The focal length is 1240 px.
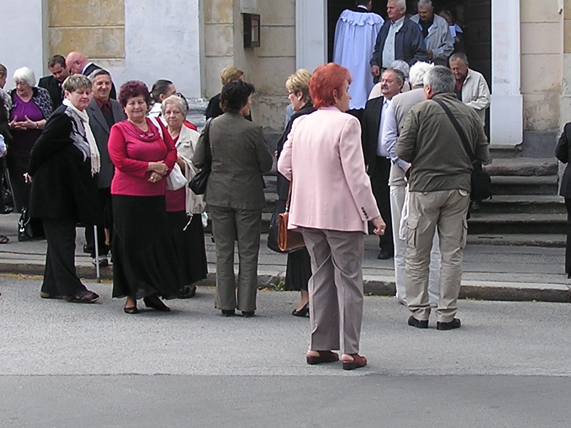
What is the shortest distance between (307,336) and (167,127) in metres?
2.25

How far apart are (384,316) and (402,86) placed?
7.62ft

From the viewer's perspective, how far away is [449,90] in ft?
31.1

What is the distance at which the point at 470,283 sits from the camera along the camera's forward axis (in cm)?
1074

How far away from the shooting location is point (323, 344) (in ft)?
25.9

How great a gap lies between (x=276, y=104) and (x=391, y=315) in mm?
6008

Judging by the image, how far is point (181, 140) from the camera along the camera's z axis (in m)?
10.5

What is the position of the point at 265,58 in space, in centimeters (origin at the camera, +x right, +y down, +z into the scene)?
(-26, -195, 1544)

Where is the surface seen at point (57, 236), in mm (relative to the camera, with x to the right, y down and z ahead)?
(-1823, 174, 10150)

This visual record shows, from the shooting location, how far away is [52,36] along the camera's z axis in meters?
14.8

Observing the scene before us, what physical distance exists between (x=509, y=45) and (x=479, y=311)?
5543 mm

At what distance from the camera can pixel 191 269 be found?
33.8ft

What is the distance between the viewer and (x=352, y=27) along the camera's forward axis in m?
14.9

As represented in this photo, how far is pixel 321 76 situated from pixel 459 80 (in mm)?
5526

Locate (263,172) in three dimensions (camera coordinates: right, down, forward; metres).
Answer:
(-0.17, -0.33, 9.67)

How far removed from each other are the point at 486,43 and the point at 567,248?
505cm

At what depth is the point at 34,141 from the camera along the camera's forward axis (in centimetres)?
1226

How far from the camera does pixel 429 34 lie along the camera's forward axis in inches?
570
